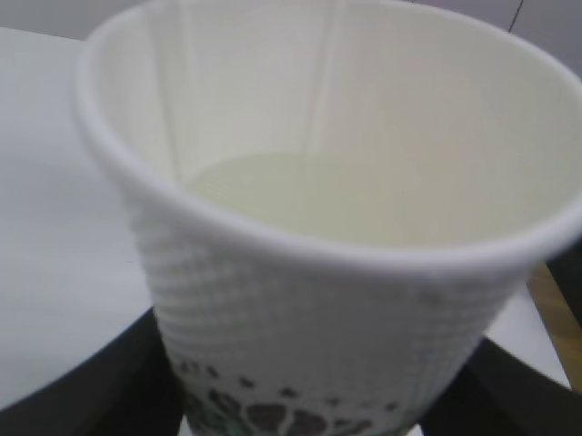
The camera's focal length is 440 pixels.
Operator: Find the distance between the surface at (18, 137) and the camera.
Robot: 10.5 inches
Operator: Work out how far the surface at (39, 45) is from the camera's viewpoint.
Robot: 13.7 inches
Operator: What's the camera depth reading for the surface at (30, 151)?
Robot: 10.3 inches
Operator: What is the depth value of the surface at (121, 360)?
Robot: 2.9 inches
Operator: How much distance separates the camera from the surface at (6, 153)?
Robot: 10.1 inches
